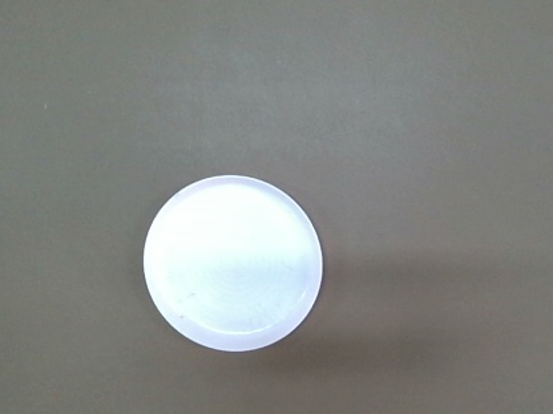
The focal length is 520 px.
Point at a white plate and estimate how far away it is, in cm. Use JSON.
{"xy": [234, 266], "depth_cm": 54.8}
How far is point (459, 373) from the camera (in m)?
0.57
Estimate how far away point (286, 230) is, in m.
0.54
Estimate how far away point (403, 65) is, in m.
0.51
